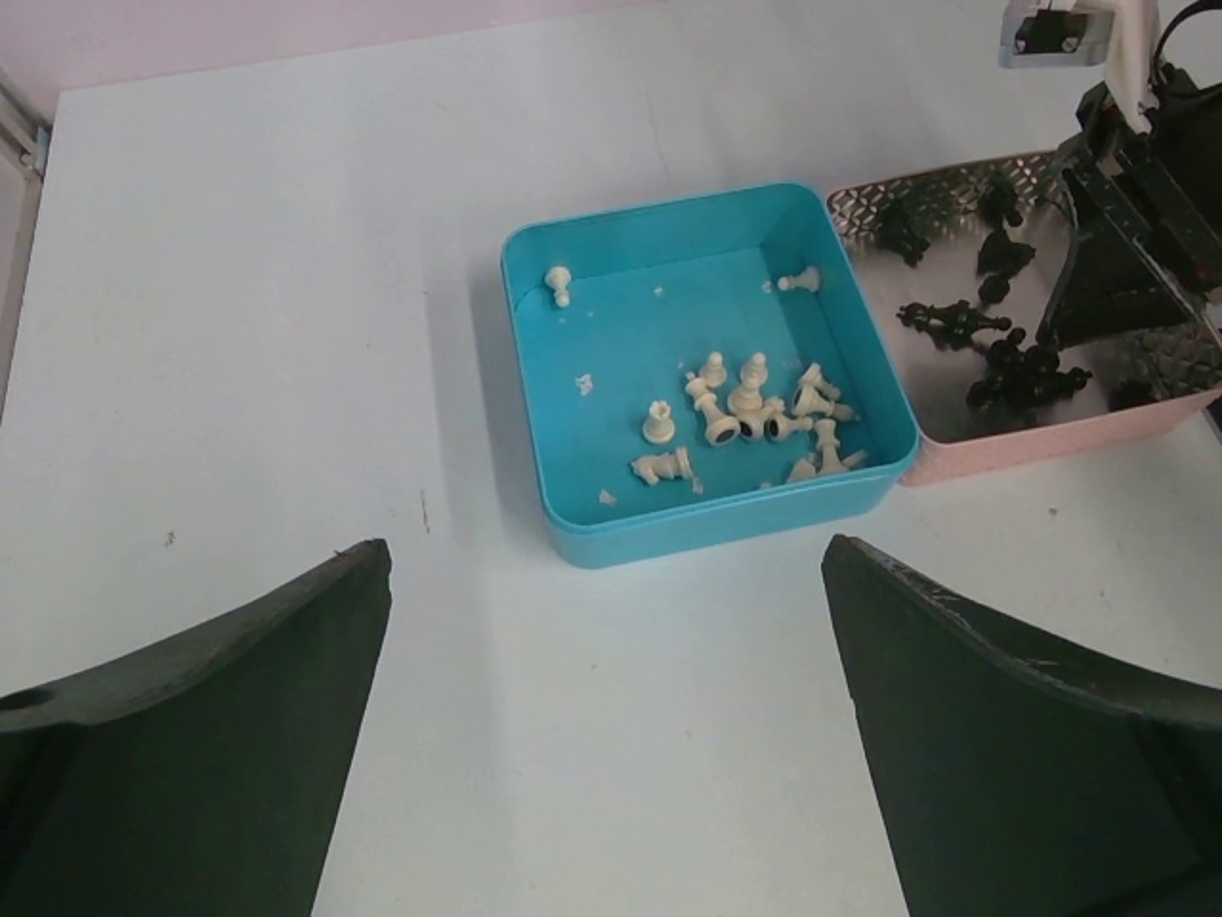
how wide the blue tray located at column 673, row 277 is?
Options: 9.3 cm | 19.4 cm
19.4 cm

